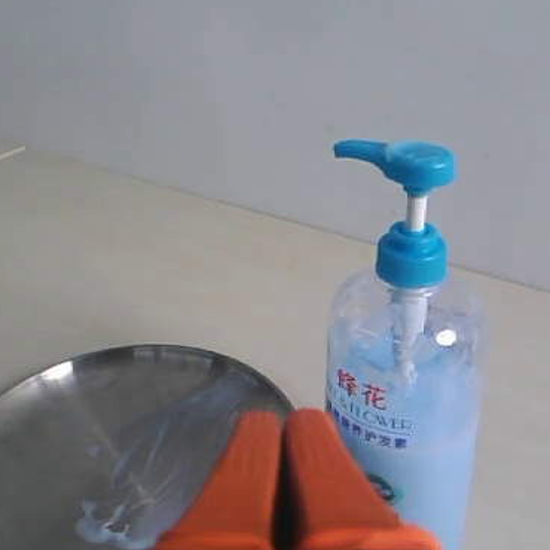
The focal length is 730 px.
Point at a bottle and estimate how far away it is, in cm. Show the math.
Location: (405, 381)
Edges: (327, 348), (478, 352)
Apparent size = √((478 - 327)² + (352 - 348)²) = 151 px
Actual size ≈ 7.8 cm
Depth = focal length · actual size / apparent size = 730 · 7.8 / 151 = 37.7 cm
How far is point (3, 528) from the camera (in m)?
0.488
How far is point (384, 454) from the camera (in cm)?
38.8
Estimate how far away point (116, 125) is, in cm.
94.4
